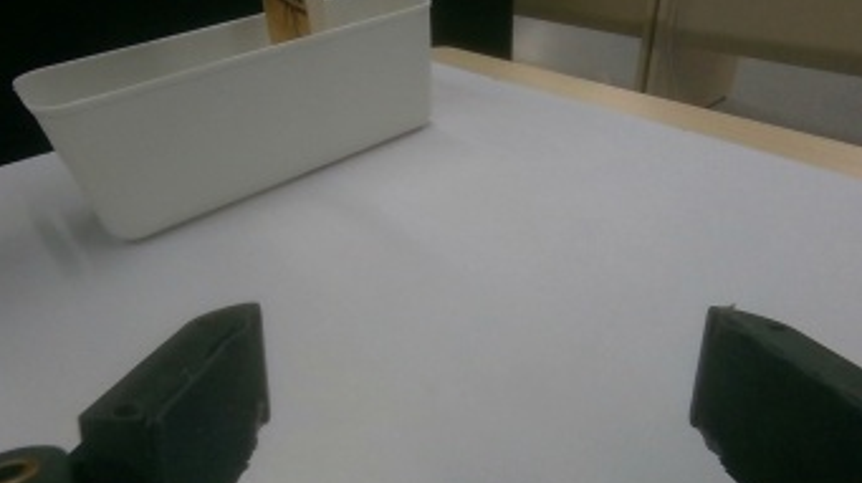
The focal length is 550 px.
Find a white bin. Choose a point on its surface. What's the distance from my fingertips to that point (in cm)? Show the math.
Where the fingertips would meet: pixel (472, 327), depth ≈ 11.2 cm
White bin: pixel (190, 117), depth ≈ 33.8 cm
Ahead = object depth − fingertip depth = 33.8 − 11.2 = 22.6 cm
Right of the fingertips ≈ -15.6 cm
Down from the fingertips ≈ -11.7 cm
Total distance = √(ahead² + right² + down²) = √(22.6² + (-15.6)² + (-11.7)²) = 29.8 cm
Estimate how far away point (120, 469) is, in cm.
6.2
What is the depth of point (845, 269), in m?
0.282
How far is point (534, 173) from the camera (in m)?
0.387
